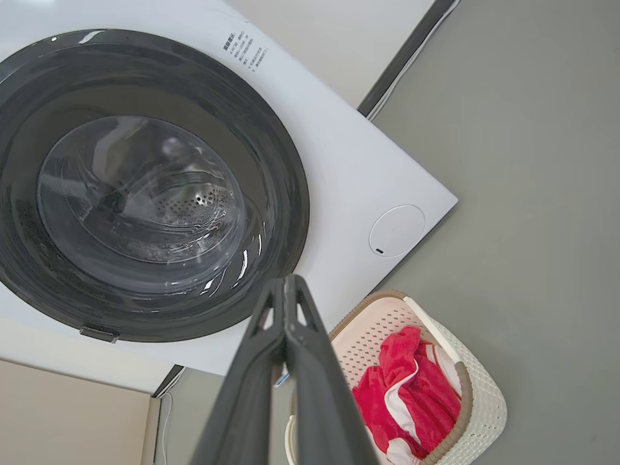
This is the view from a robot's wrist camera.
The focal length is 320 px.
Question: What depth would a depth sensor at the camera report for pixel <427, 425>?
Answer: 16 inches from the camera.

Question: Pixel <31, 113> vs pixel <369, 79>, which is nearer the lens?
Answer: Should be pixel <31, 113>.

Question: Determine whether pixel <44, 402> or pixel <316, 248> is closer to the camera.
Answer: The closer one is pixel <316, 248>.

